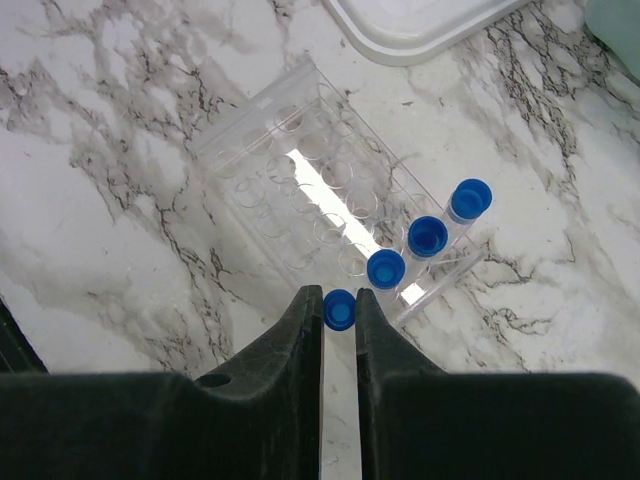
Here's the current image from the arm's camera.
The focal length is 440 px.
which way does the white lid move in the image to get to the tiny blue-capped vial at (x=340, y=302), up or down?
Down
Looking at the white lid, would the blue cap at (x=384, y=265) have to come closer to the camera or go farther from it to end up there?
Farther
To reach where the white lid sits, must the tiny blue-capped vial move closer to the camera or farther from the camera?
Farther
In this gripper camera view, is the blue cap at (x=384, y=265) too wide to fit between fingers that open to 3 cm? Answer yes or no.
No
